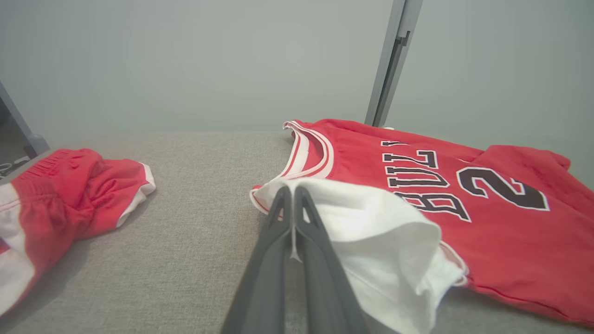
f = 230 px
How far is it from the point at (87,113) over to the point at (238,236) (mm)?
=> about 663 mm
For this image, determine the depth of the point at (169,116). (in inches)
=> about 24.0 in
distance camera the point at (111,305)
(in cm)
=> about 15.1 cm
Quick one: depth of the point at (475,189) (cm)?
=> about 22.7 cm
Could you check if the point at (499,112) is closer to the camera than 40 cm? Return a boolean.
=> false
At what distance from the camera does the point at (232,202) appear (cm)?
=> about 23.1 cm
